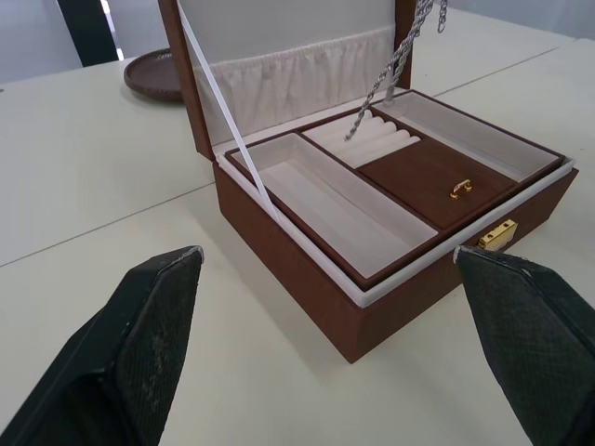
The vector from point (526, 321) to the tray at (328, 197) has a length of 20.9 cm.
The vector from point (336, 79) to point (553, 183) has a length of 20.1 cm.
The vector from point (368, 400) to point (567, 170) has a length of 22.3 cm.
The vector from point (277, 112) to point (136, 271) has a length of 26.8 cm.
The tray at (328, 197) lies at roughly 27.5 cm from the camera.
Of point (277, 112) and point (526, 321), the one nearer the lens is point (526, 321).
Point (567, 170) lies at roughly 27.0 cm from the camera.
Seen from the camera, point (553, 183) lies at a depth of 26.5 cm.
